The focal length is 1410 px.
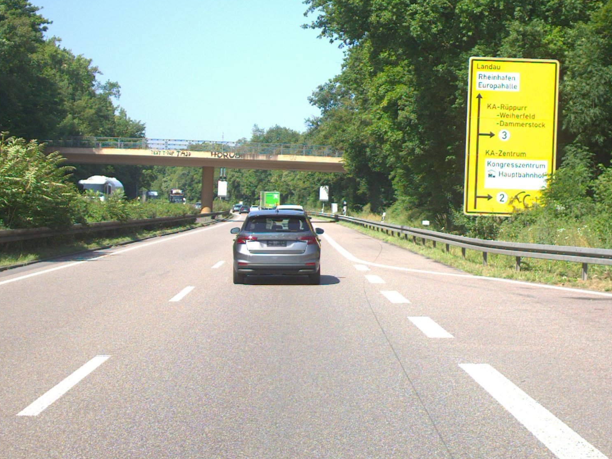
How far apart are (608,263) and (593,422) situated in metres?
18.1

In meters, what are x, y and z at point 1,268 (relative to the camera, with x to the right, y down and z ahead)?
(-6.50, 0.83, 29.96)

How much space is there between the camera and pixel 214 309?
20488 millimetres

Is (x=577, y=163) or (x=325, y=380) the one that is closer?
(x=325, y=380)

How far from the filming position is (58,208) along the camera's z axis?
37.7 m

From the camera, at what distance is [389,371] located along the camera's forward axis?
13.2m

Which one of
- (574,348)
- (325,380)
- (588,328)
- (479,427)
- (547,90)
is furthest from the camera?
(547,90)

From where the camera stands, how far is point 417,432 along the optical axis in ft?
31.3

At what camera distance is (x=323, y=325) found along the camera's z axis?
1809 cm

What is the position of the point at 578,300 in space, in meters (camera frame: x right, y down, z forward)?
(4.45, 1.14, 22.86)

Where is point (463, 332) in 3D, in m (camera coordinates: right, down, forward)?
(1.93, 1.25, 17.17)

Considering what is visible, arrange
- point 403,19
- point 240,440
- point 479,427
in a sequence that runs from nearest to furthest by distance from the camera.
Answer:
point 240,440 < point 479,427 < point 403,19

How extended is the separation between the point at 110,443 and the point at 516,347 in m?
7.30

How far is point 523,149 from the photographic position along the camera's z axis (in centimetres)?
4713

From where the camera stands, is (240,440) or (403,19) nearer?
(240,440)

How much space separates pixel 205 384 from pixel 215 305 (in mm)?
9428

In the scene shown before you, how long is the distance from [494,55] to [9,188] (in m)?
20.9

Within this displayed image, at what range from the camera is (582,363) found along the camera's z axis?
45.4ft

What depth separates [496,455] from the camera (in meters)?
8.66

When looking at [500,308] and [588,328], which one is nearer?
[588,328]

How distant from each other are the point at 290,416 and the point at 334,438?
952 mm

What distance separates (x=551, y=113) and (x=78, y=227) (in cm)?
1613

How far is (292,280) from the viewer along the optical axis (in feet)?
92.4
